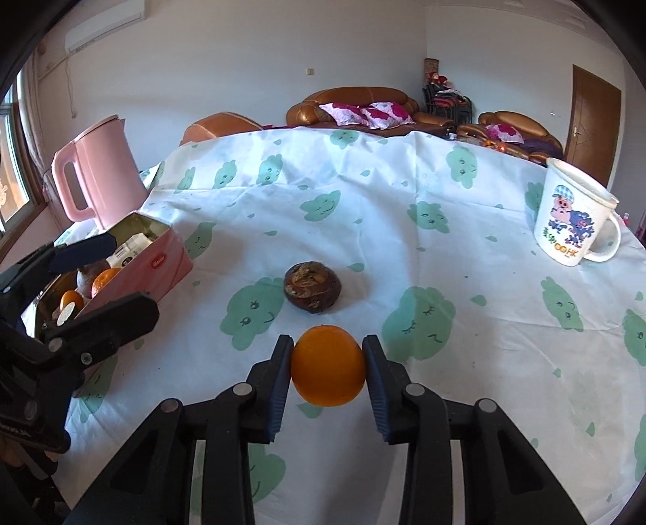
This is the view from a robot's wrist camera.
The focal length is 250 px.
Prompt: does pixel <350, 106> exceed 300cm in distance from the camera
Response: no

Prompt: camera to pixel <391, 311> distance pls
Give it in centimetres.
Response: ~16.1cm

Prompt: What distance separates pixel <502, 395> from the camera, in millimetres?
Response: ~109mm

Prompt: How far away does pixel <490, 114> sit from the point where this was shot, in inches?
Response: ~96.1in

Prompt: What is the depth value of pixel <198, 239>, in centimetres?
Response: ~25.3cm

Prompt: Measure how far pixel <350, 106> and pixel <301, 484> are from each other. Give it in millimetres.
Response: ~2746mm

